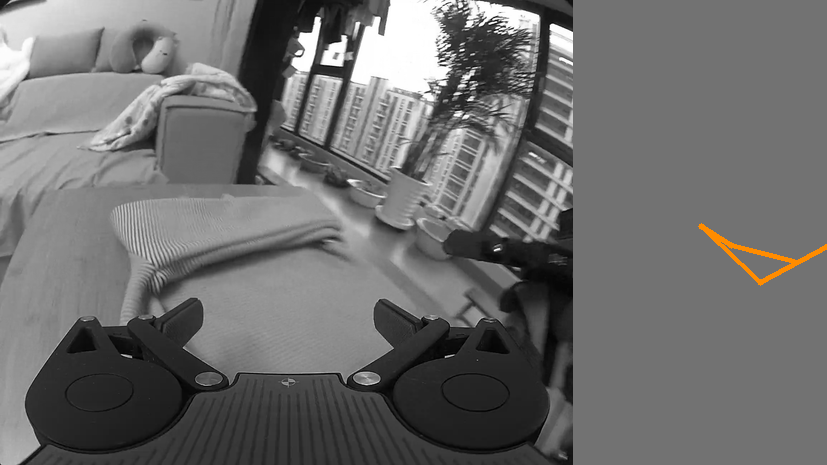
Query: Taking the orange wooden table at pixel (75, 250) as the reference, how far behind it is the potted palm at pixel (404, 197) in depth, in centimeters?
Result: 153.6cm
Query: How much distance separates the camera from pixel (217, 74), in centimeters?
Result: 82.6cm
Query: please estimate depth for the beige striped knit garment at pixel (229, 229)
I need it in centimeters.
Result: 30.5cm
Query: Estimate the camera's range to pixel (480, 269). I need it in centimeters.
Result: 152.1cm
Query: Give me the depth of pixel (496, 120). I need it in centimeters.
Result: 131.5cm
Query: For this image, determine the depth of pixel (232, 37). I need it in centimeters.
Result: 87.6cm
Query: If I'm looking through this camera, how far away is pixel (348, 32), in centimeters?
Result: 201.3cm
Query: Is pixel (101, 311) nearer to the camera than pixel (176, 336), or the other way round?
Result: Pixel (176, 336)
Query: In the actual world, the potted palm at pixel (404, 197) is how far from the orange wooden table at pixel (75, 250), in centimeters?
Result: 191.1cm
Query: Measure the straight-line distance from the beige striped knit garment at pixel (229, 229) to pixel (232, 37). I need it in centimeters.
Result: 102.6cm
